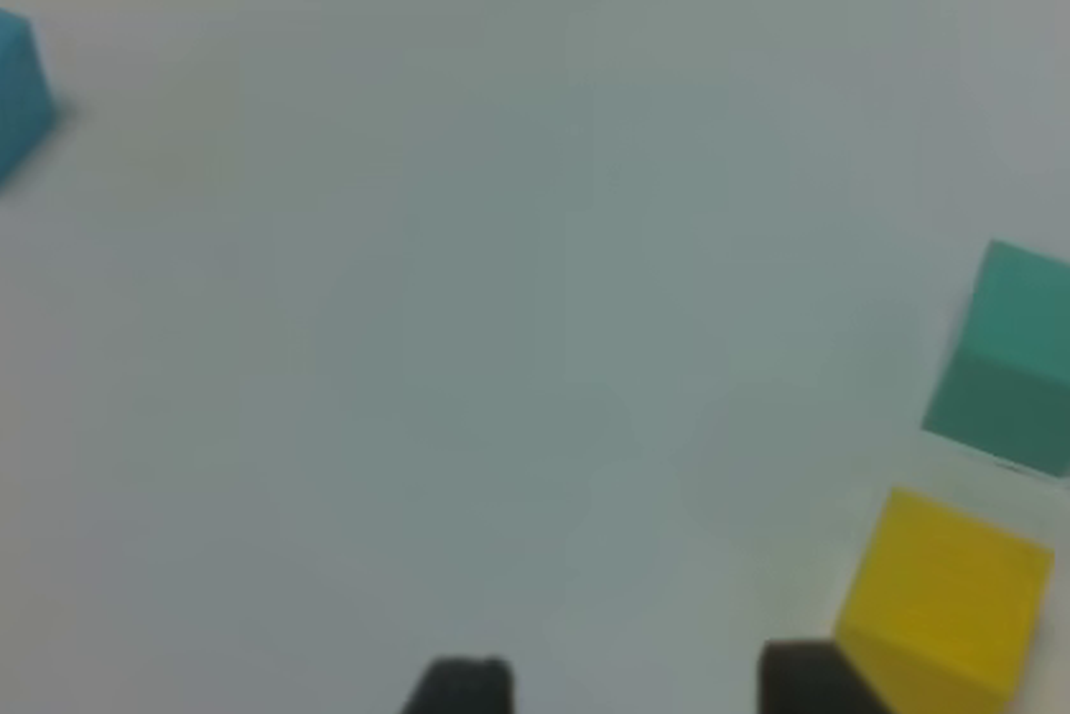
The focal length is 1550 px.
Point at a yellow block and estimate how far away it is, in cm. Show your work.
Position in the image: (946, 615)
Opposite edges: (851, 589), (1024, 663)
Size in pixels = sqrt((1024 - 851)^2 + (663 - 589)^2) = 188 px
True size ≈ 4.1 cm
Distance from the camera = focal length * true size / size in pixels = 1550 * 4.1 / 188 = 33.8 cm
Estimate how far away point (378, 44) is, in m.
0.515
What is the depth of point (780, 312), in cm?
45.8
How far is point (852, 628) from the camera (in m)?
0.359
